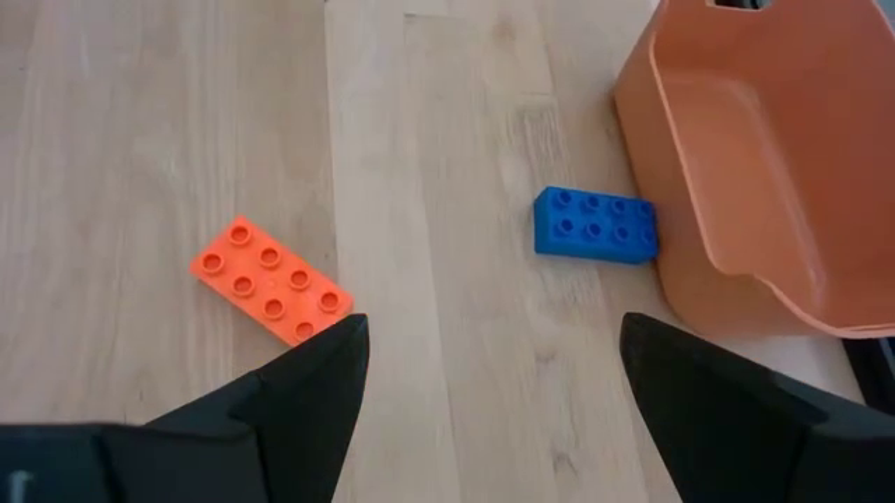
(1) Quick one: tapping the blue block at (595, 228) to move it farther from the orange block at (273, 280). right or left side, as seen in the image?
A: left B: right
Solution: A
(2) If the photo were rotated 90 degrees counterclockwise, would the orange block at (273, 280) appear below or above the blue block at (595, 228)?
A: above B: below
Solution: B
